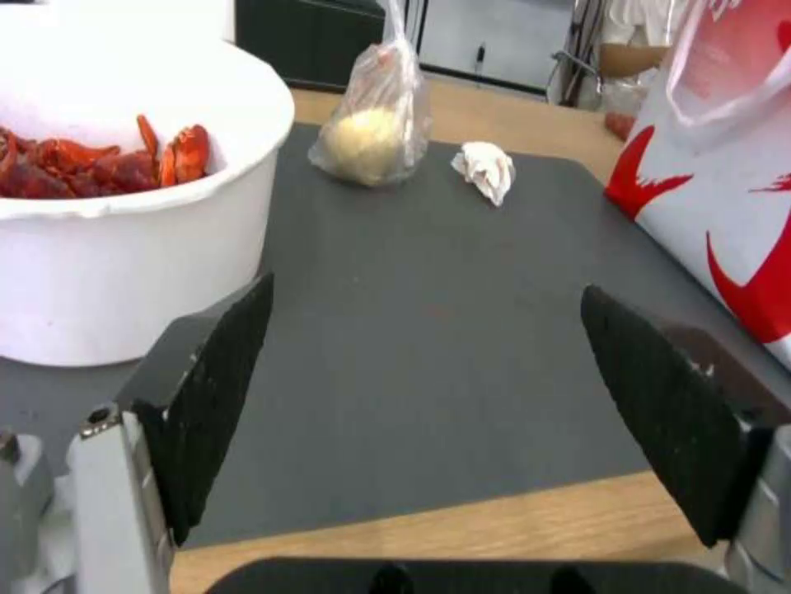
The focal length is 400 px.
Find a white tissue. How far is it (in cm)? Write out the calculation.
Position in the image: (484, 166)
Opposite edges: (461, 146), (509, 187)
Apparent size = √((509 − 461)² + (187 − 146)²) = 63 px
True size ≈ 6.7 cm
Distance = focal length × true size / apparent size = 400 × 6.7 / 63 = 42.5 cm
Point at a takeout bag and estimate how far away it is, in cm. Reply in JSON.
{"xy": [701, 176], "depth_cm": 40.6}
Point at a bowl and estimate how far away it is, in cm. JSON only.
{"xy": [100, 271], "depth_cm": 17.6}
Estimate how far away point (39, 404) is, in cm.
19.9
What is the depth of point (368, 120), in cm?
37.1
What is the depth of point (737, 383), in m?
0.078
